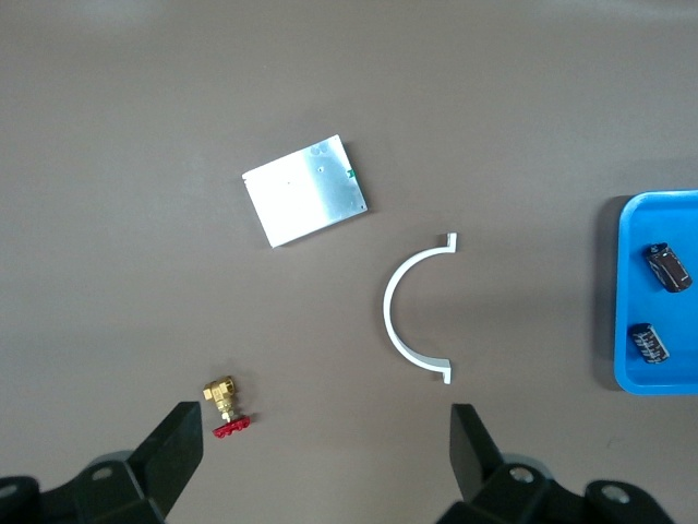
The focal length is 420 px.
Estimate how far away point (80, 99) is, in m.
0.56
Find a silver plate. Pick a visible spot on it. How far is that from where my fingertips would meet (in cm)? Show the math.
Where the fingertips would meet: at (325, 426), depth ≈ 16.4 cm
Silver plate: at (303, 191), depth ≈ 52.3 cm
Forward = object depth - fingertip depth = 52.3 - 16.4 = 35.9 cm
Right of the fingertips ≈ -5.0 cm
Down from the fingertips ≈ -15.5 cm
Total distance = √(forward² + right² + down²) = √(35.9² + (-5.0)² + (-15.5)²) = 39.4 cm
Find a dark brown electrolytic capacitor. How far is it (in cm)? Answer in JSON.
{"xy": [665, 264], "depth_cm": 52.4}
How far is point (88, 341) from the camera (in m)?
0.59
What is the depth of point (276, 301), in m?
0.58
